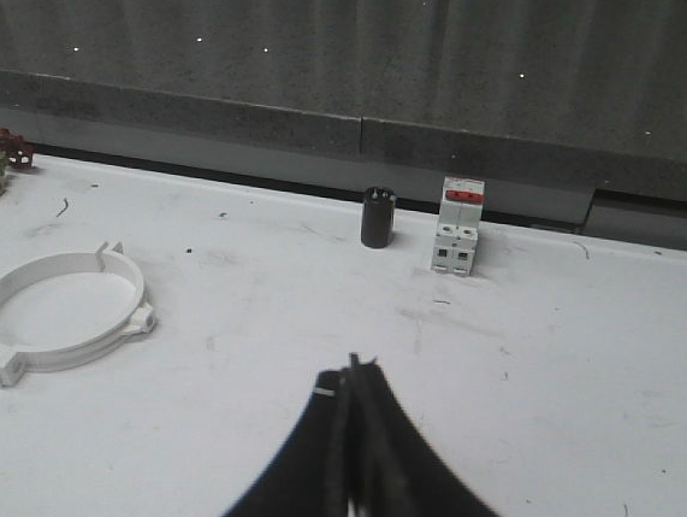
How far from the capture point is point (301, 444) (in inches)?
3.35

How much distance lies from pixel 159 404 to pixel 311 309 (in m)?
0.141

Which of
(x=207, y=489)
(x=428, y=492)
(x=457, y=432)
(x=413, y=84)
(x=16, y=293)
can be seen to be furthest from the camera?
(x=413, y=84)

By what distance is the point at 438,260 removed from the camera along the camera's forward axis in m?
0.527

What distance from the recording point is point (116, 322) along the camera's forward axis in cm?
43.9

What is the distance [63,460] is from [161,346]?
0.105m

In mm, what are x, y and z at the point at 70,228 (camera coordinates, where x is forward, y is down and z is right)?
(562, -28, -258)

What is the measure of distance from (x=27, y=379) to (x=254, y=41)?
466mm

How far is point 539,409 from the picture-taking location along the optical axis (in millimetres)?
421

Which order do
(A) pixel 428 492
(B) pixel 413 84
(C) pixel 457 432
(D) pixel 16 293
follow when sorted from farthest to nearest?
1. (B) pixel 413 84
2. (D) pixel 16 293
3. (C) pixel 457 432
4. (A) pixel 428 492

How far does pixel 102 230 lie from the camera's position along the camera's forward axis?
1.842 feet

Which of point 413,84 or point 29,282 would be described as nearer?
point 29,282

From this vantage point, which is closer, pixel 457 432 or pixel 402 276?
pixel 457 432

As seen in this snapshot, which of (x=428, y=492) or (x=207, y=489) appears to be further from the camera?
(x=207, y=489)

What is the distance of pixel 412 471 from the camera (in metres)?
0.077

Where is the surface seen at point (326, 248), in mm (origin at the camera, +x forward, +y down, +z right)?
(555, -9, -16)

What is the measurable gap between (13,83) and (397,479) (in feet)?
2.230

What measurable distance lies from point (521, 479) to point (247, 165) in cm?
40.8

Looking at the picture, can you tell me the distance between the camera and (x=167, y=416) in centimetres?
40.1

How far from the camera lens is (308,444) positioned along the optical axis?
8.5 centimetres

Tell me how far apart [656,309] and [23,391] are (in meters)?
0.498

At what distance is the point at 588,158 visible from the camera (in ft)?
1.749

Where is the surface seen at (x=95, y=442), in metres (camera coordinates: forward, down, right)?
(0.383, 0.118, -0.159)
